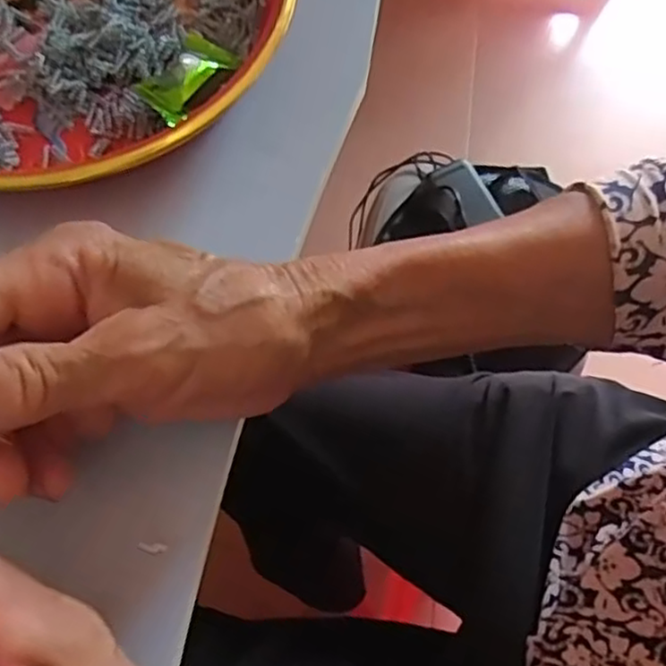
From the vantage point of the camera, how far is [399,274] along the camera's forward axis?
23.5 centimetres

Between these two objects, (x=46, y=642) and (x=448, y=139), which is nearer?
(x=46, y=642)

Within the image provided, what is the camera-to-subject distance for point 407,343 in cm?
25.0

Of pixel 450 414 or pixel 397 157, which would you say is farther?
pixel 397 157

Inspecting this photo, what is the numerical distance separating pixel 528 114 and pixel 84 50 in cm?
140.5

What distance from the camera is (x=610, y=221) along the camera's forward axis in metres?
0.26

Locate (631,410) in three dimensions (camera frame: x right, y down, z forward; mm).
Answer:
(185, 48, 425)

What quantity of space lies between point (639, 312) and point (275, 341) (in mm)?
158

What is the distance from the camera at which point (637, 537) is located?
32.7 cm

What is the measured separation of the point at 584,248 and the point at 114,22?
22.1 centimetres

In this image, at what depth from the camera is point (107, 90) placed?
0.979ft

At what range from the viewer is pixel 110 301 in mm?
205

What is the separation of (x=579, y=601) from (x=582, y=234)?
179 mm

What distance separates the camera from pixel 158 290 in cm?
19.9

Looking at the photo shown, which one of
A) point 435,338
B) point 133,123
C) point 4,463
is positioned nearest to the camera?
point 4,463

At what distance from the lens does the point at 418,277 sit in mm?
238

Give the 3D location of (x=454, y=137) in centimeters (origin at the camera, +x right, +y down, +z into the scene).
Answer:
(26.3, -42.4, 148.8)

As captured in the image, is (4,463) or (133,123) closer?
(4,463)

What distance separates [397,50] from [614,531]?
1189mm

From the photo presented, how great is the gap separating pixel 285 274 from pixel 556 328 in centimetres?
11.6

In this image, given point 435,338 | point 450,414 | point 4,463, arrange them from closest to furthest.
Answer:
point 4,463, point 435,338, point 450,414

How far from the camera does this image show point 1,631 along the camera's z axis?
17.1 cm

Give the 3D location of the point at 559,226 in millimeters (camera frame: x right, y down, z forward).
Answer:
(85, -40, 257)
